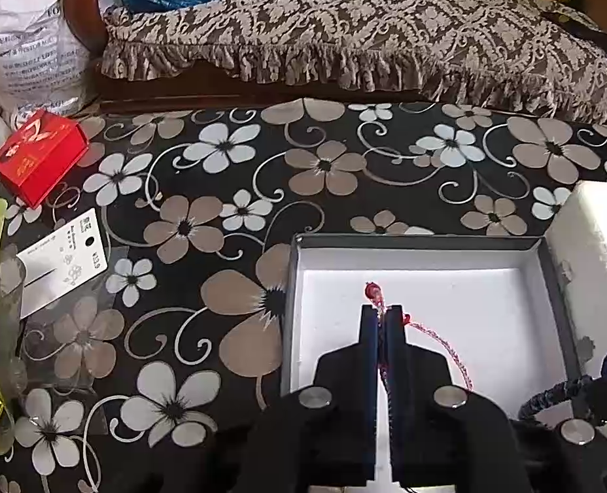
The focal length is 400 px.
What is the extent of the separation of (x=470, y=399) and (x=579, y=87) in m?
0.789

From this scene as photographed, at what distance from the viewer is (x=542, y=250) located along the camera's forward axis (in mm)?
237

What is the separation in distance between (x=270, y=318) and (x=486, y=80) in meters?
0.605

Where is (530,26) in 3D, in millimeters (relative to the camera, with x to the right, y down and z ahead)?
(478, -484, 679)

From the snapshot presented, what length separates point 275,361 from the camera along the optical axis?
25.3 centimetres

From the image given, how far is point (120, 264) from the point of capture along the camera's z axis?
11.85 inches

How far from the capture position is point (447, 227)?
0.299 metres

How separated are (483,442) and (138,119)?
43.5cm

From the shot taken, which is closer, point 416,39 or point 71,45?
point 416,39

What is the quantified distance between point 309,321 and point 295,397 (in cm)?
18.3

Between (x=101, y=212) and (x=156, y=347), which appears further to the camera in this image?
(x=101, y=212)

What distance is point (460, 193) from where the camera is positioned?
1.038 feet

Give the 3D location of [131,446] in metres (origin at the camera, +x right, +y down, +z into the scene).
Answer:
(-0.118, 0.130, 0.226)

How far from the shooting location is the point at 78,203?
1.116ft

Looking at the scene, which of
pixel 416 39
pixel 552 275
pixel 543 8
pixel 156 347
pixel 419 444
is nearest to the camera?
pixel 419 444

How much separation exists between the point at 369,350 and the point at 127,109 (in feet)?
2.960

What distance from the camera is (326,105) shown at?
0.388 m

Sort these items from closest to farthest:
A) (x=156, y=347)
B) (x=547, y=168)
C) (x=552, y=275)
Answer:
(x=552, y=275) → (x=156, y=347) → (x=547, y=168)

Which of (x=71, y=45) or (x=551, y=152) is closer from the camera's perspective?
(x=551, y=152)

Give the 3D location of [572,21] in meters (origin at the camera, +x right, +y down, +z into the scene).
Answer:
(0.665, -0.581, 0.739)

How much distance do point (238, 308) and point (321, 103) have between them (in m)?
0.227

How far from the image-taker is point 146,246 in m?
0.309

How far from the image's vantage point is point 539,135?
0.352 metres
